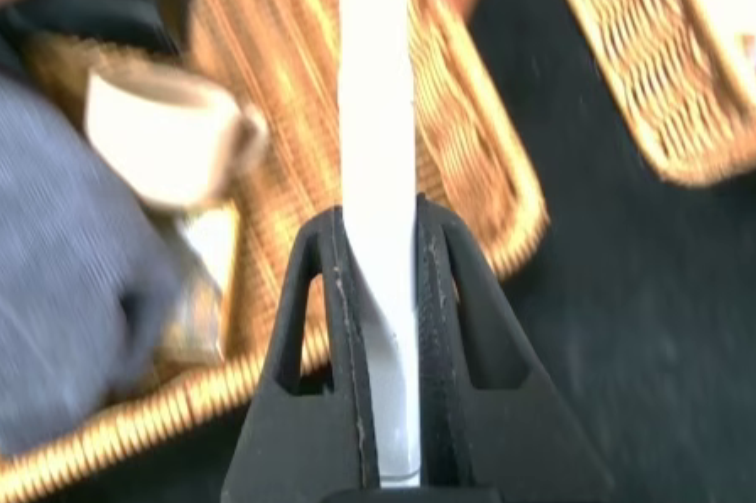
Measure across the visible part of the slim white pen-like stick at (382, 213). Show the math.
Physical span ≈ 1.5 cm
Edge pixels: (343, 215), (415, 213)
Span in the image = √((415 - 343)² + (215 - 213)²) = 72 px
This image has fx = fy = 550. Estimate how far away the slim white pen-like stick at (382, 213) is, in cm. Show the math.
Distance from the camera = focal length × physical span / span in the image = 550 × 1.5 / 72 = 11.5 cm
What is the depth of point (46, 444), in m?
0.183
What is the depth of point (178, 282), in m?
0.183
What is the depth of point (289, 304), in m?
0.099
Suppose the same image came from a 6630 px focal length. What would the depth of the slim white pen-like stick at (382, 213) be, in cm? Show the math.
Distance from the camera = focal length × physical span / span in the image = 6630 × 1.5 / 72 = 138.1 cm
